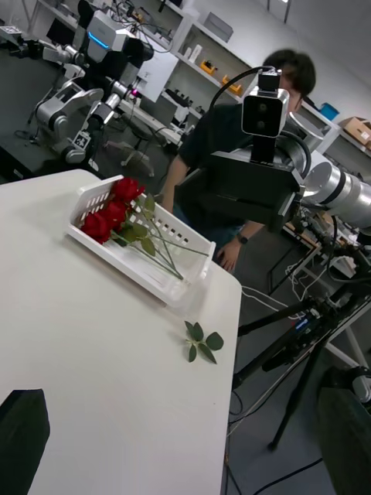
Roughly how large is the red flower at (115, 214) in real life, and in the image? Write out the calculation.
True size: about 5.8 cm
Edge pixels: (107, 205), (122, 222)
Size in pixels = sqrt((122 - 107)^2 + (222 - 205)^2) = 23 px
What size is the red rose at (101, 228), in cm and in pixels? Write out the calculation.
True size: about 7.2 cm
Edge pixels: (86, 218), (110, 235)
Size in pixels = sqrt((110 - 86)^2 + (235 - 218)^2) = 29 px
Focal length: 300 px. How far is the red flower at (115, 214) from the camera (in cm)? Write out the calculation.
Distance = focal length * true size / size in pixels = 300 * 5.8 / 23 = 75.7 cm
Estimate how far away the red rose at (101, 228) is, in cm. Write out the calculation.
Distance = focal length * true size / size in pixels = 300 * 7.2 / 29 = 74.5 cm
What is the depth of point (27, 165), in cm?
205.6
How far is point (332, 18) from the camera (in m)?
4.365
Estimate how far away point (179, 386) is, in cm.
58.7
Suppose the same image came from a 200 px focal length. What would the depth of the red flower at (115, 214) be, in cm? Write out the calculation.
Distance = focal length * true size / size in pixels = 200 * 5.8 / 23 = 50.4 cm
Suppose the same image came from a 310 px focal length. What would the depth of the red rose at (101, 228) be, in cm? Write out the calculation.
Distance = focal length * true size / size in pixels = 310 * 7.2 / 29 = 77.0 cm
